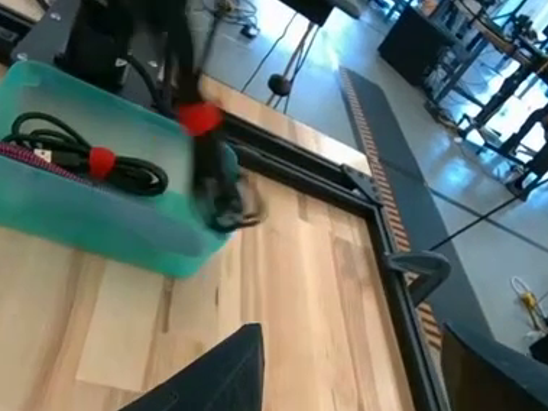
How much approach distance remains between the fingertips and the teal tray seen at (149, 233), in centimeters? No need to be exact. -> ~24 centimeters.
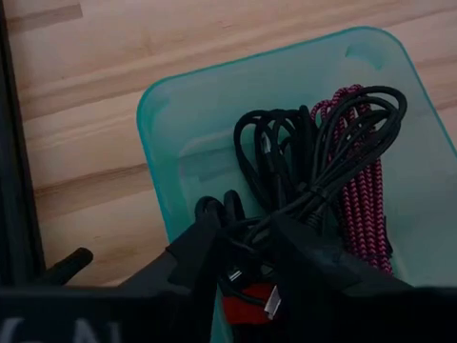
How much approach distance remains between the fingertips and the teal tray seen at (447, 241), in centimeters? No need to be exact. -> ~7 centimeters.
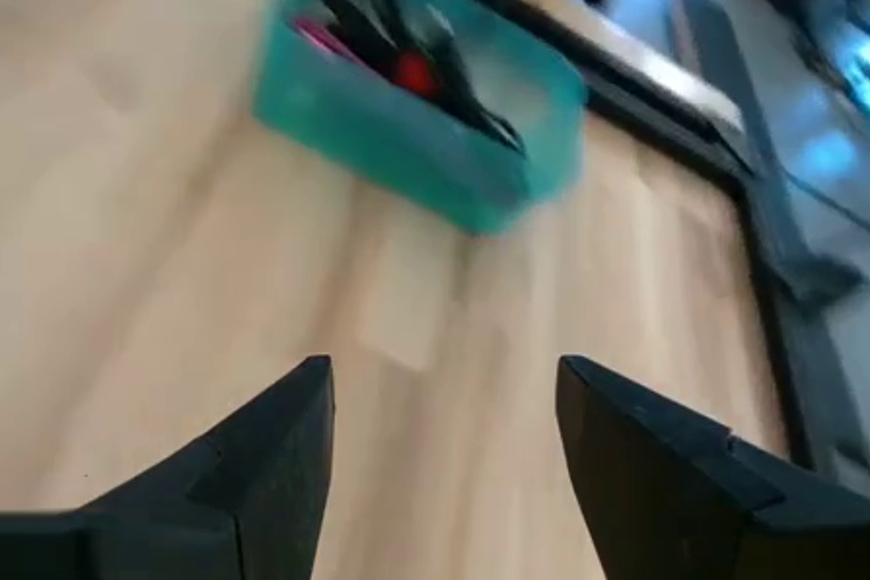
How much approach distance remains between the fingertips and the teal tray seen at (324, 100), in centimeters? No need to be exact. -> ~24 centimeters.
